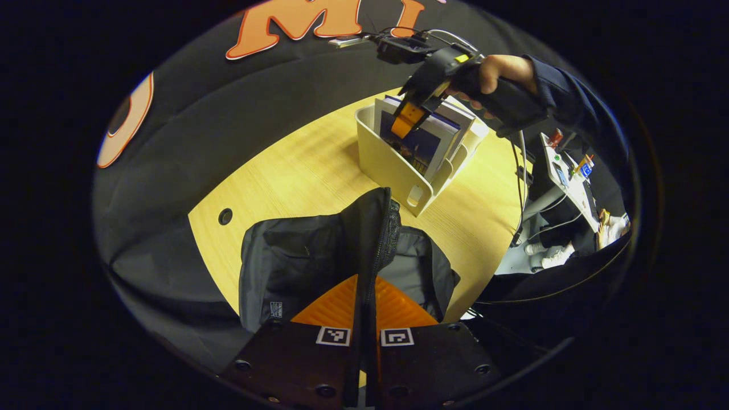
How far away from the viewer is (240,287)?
265 millimetres

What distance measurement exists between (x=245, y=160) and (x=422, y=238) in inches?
23.83

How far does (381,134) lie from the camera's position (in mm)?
351

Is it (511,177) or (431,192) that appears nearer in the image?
(431,192)

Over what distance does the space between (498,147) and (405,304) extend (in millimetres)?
797

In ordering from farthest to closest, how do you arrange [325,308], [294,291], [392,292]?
[294,291] > [392,292] > [325,308]

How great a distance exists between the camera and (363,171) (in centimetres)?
49.0

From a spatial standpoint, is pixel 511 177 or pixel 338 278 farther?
pixel 511 177

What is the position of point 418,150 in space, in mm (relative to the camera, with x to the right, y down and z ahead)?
(103, -123, 311)

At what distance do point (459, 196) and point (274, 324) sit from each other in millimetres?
509

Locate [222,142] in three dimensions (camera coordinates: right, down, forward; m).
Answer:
(-0.403, -0.214, 0.372)

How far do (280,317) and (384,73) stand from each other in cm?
94.0

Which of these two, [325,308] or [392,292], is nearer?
[325,308]

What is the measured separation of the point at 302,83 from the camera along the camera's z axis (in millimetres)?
392

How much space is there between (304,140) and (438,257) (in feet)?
1.829

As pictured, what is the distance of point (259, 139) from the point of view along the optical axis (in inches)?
18.94

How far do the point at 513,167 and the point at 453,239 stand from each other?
1.547ft

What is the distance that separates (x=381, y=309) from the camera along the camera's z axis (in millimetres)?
90

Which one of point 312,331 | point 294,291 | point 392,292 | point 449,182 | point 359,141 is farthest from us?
point 449,182

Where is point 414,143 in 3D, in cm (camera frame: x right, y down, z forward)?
(9.4, -13.6, 30.6)

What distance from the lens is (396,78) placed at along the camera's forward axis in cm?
61.2

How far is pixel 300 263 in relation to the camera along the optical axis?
1.053 ft

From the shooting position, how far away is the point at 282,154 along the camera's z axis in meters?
0.534
